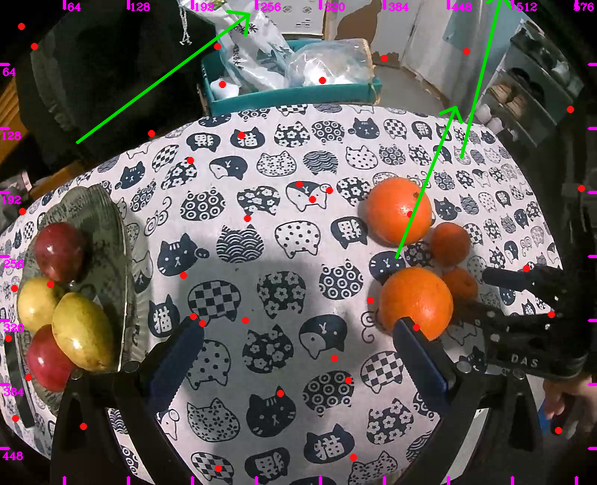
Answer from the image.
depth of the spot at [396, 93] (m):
1.02
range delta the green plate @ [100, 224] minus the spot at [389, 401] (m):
0.05
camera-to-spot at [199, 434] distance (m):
0.12
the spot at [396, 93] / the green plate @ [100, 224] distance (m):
1.47
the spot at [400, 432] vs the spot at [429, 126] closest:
spot at [400, 432]
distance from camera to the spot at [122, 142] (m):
0.43
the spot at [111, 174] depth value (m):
0.21
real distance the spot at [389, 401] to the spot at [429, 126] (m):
0.37
